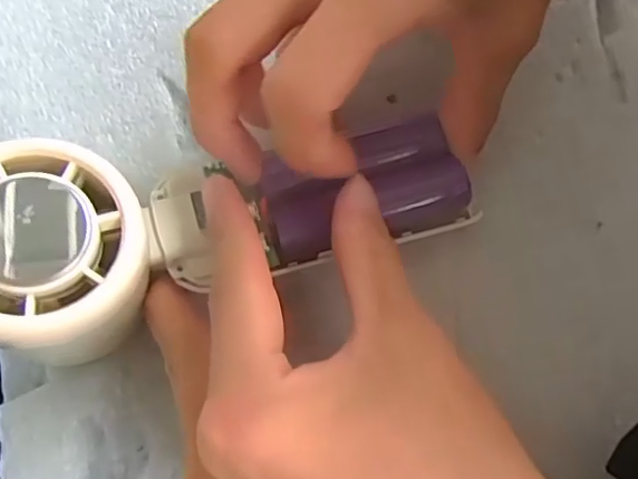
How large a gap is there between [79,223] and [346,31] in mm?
86

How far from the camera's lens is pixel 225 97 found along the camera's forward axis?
0.579 ft

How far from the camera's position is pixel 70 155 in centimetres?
17.6

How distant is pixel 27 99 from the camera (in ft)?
0.778

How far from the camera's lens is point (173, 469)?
206 millimetres

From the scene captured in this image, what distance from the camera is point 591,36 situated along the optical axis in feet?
0.798

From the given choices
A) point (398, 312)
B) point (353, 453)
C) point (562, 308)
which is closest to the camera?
point (353, 453)

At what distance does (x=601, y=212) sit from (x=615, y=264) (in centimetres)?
1.9

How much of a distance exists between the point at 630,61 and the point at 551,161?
0.052 meters

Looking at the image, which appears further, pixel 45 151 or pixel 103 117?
pixel 103 117

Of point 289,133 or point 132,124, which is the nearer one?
point 289,133

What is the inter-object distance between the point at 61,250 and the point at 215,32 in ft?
0.229

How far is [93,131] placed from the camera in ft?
0.770

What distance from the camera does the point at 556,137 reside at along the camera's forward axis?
0.234m

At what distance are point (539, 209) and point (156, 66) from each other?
0.498 feet

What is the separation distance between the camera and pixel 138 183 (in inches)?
9.05

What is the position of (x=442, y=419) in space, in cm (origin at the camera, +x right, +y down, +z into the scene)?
(3.0, 4.3, 14.9)

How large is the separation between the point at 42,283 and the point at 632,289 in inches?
7.54

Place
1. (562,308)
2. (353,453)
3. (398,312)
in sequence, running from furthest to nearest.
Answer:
(562,308)
(398,312)
(353,453)

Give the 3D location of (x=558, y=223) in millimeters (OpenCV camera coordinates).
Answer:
(86, -5, 227)

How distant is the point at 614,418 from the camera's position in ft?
0.688

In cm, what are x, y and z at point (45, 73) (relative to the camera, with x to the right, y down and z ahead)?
(-10.2, -6.2, 24.0)

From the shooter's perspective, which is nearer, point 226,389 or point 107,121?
point 226,389
